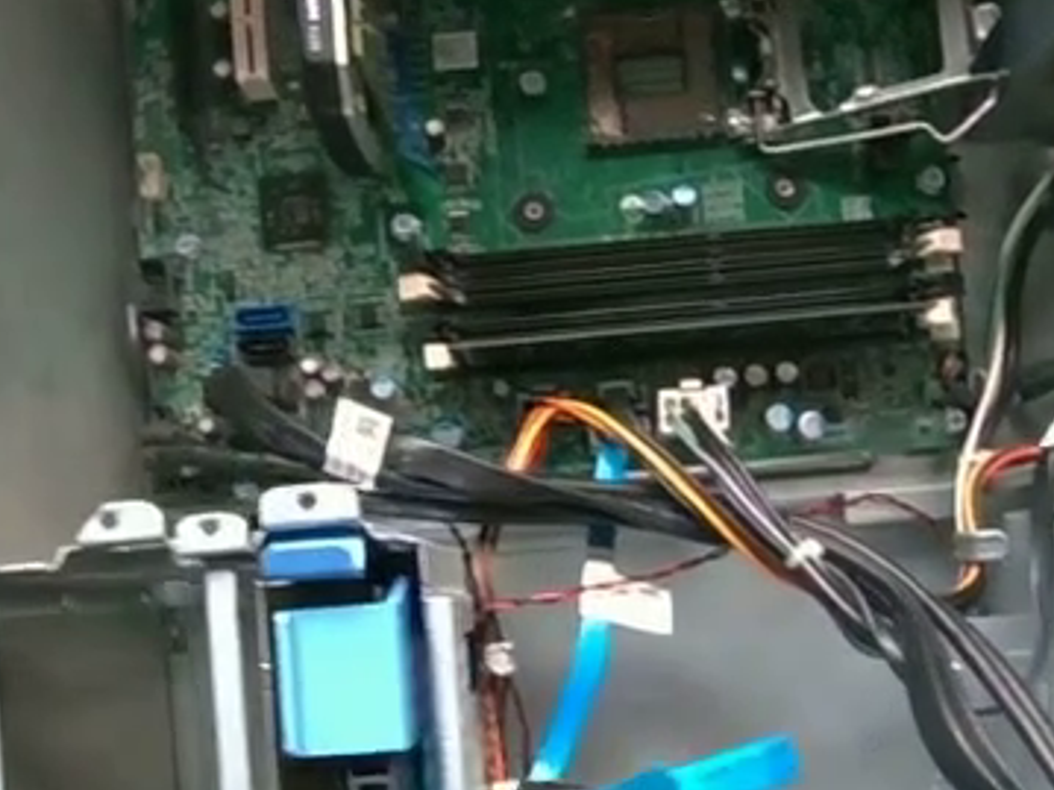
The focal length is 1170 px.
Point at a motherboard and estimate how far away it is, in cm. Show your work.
Pixel: (518, 118)
Endpoints: (139, 152), (946, 152)
Span in the image = 946 - 139 = 807 px
Actual span ≈ 24.4 cm
Depth = focal length × actual span / span in the image = 1170 × 24.4 / 807 = 35.4 cm
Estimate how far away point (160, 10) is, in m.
0.357
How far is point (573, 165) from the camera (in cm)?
35.1
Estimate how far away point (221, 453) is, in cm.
30.1
